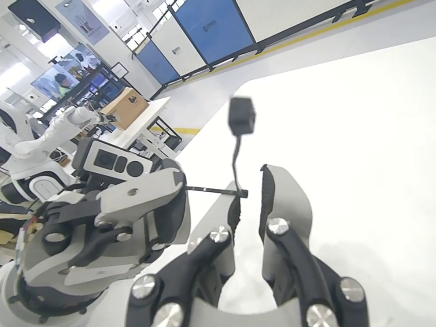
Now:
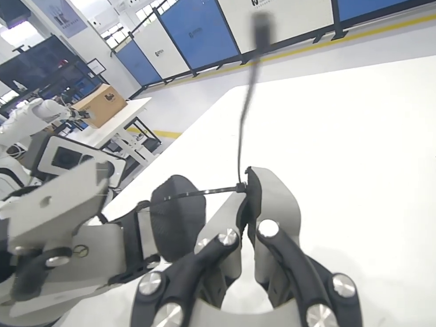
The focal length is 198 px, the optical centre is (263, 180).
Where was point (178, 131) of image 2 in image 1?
[197, 128]
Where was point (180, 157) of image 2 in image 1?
[200, 153]
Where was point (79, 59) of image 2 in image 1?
[104, 65]
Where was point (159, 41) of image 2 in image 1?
[175, 38]
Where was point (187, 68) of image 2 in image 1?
[203, 63]
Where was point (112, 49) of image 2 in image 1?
[133, 51]
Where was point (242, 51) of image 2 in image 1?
[256, 40]
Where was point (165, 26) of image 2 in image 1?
[180, 22]
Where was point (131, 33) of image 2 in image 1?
[148, 33]
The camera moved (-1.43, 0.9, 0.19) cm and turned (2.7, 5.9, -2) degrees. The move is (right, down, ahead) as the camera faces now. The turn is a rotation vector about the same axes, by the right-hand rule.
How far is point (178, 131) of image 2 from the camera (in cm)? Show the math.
In image 1: (197, 128)
Lens distortion: small
Corrected for the turn = (197, 128) rotated by (-2.7, -5.9, 2) degrees = (176, 133)
Shift in x = 176 - 178 = -2 px, too small to triangulate
Depth by eye ≈ 236.1 cm
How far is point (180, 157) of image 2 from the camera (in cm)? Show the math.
In image 1: (200, 153)
Lens distortion: small
Corrected for the turn = (200, 153) rotated by (-2.7, -5.9, 2) degrees = (178, 159)
Shift in x = 178 - 180 = -2 px, too small to triangulate
Depth by eye ≈ 48.2 cm
